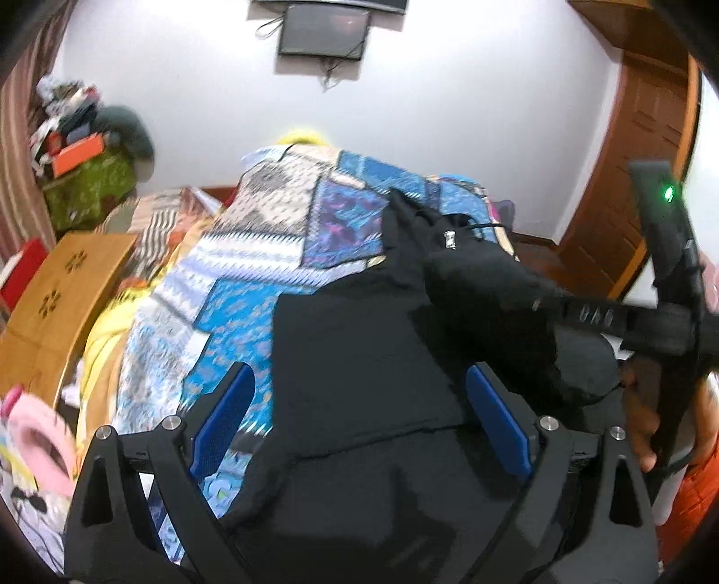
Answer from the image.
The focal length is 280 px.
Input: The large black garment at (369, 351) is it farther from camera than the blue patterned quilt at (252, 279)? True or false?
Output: False.
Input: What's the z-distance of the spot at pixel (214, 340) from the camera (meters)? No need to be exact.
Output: Approx. 0.35 m.
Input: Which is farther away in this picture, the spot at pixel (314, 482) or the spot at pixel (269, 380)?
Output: The spot at pixel (269, 380).
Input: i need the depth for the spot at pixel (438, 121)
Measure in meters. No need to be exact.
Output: Approx. 1.27 m.
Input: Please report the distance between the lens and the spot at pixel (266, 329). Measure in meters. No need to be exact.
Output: Approx. 0.38 m.
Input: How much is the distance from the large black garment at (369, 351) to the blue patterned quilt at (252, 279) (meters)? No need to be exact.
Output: Approx. 0.25 m.
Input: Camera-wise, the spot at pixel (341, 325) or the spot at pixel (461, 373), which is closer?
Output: The spot at pixel (461, 373).
